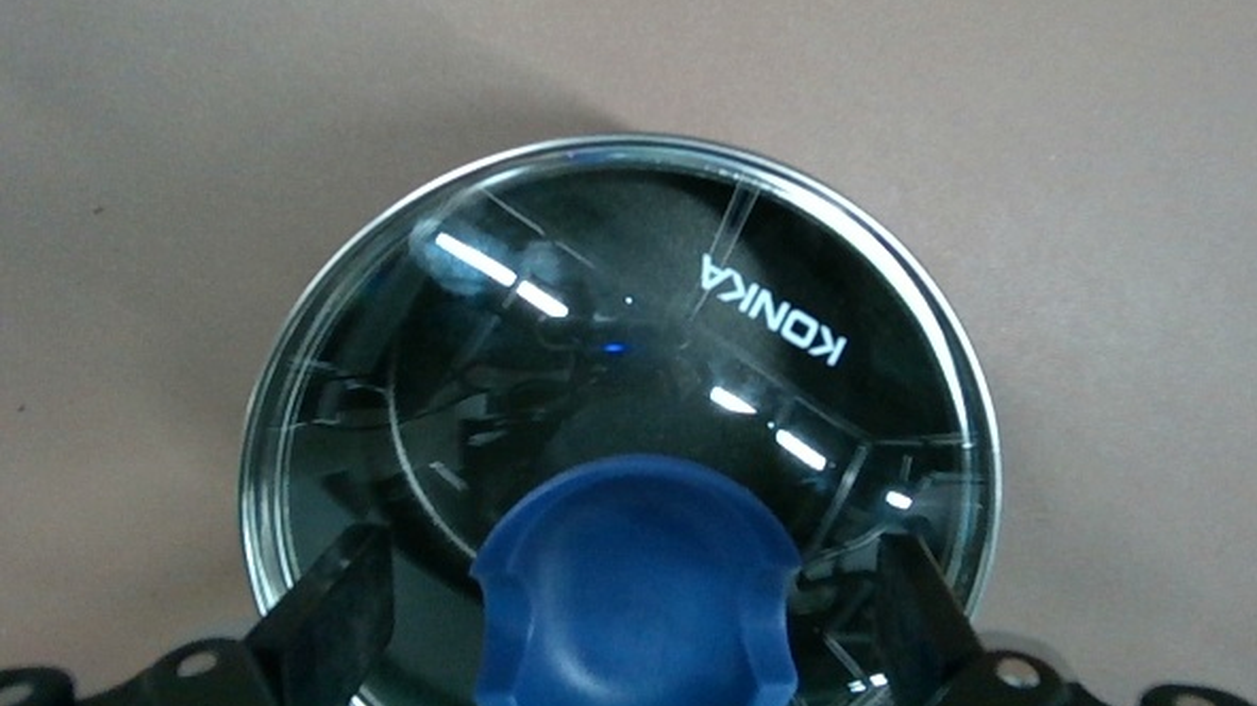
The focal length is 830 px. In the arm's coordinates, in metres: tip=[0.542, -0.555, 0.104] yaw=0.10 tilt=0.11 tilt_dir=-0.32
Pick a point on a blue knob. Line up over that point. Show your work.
Blue knob: at (637, 643)
Spot straight below the gripper: (635, 580)
Error right in the picture ≈ 0.000 m
Error up in the picture ≈ 0.000 m
Picture right, in the arm's axes = (cos(yaw), sin(yaw)) = (cos(0.10), sin(0.10)) = (0.995, 0.100)
Picture up, in the arm's axes = (-sin(yaw), cos(yaw)) = (-0.100, 0.995)
Move = error right * picture right + error up * picture up = 0.000 * (0.995, 0.100) + 0.000 * (-0.100, 0.995) = (0.000, 0.000) m
Target = tip + move = (0.542, -0.555) + (0.000, 0.000) = (0.542, -0.555) m
Distance to move = sqrt(0.000^2 + 0.000^2) = 0.000 m
Lined up before the move (within 0.02 m)? 0.000 < 0.02, so yes
